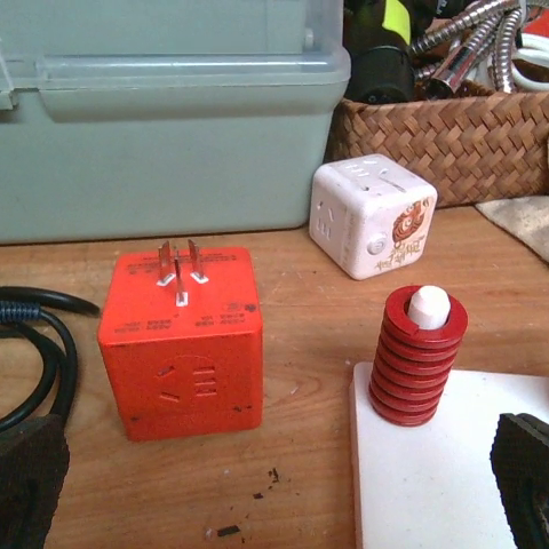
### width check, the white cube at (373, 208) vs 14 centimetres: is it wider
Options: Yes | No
No

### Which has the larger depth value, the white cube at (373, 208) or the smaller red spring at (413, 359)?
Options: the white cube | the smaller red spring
the white cube

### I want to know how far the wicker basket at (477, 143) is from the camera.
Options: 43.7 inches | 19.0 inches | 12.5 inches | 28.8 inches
12.5 inches

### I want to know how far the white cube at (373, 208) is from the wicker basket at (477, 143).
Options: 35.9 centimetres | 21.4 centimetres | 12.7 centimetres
12.7 centimetres

